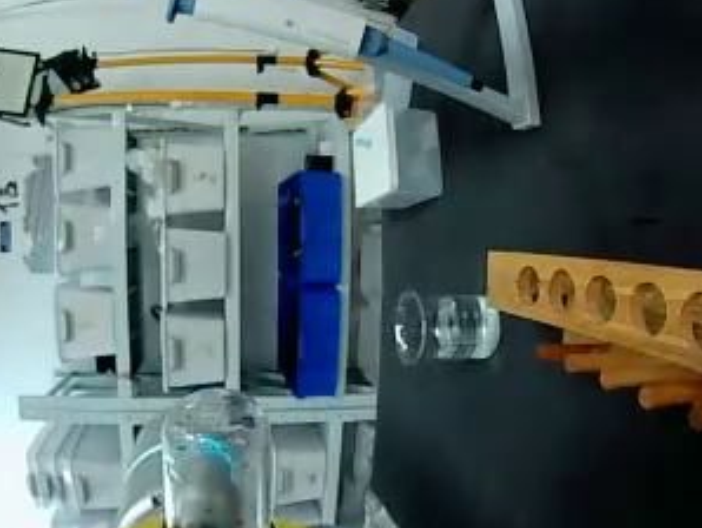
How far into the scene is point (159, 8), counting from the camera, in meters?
~2.20 meters

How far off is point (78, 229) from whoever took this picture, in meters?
~1.67 meters

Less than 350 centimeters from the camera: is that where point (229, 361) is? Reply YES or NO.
YES

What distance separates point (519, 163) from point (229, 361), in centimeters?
~155 centimeters

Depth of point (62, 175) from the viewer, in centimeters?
~162 centimeters

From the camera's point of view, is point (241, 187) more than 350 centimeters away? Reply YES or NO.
NO

